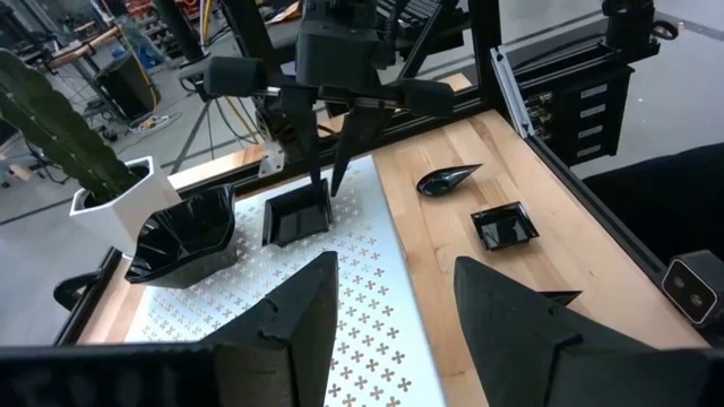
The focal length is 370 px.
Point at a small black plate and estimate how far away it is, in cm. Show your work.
Location: (503, 226)
Edge pixels: (479, 233), (529, 220)
Apparent size = √((529 − 479)² + (233 − 220)²) = 52 px
Physical size ≈ 5.8 cm
Distance = focal length × physical size ÷ apparent size = 370 × 5.8 ÷ 52 = 41.3 cm
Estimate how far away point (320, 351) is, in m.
0.084
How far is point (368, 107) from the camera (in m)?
0.281
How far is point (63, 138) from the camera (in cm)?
45.8
